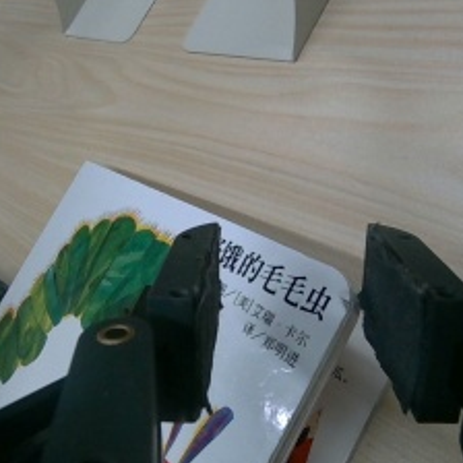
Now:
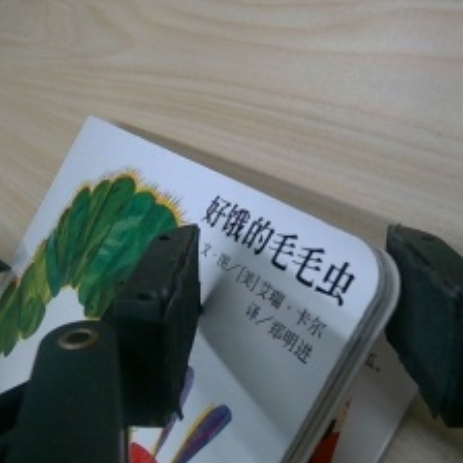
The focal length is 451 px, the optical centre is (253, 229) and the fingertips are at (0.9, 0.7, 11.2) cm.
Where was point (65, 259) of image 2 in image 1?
[65, 290]
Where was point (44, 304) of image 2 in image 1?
[45, 333]
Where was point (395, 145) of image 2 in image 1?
[333, 191]
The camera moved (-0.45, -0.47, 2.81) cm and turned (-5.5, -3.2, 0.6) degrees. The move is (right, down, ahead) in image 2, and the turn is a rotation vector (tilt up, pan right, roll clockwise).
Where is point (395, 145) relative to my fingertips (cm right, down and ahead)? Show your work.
Same point in image 1: (333, 191)
Lens distortion: small
With the camera's turn undone = (333, 191) rotated by (5.5, 3.2, -0.6) degrees = (360, 145)
Disparity in x = 360 - 395 = -35 px
Pixels from centre = 360 - 253 = 107 px
Depth = (focal length * move right - pixels from centre * move ahead) / disparity = (451 * (-0.45) - 107 * 2.81) / (-35) = (-202.95 - 300.67) / (-35) = -503.62 / (-35) = 14.4 cm
Right of the camera = (x - centre x) * depth / focal length = (395 - 253) * 14.4 / 451 = 4.5 cm
Down from the camera = (y - centre y) * depth / focal length = (145 - 229) * 14.4 / 451 = -2.7 cm
Offset = (right, down, depth) - fingertips = (4.5, -2.7, 14.4) - (0.9, 0.7, 11.2) = (3.6, -3.4, 3.2) cm
Between the fingers? no
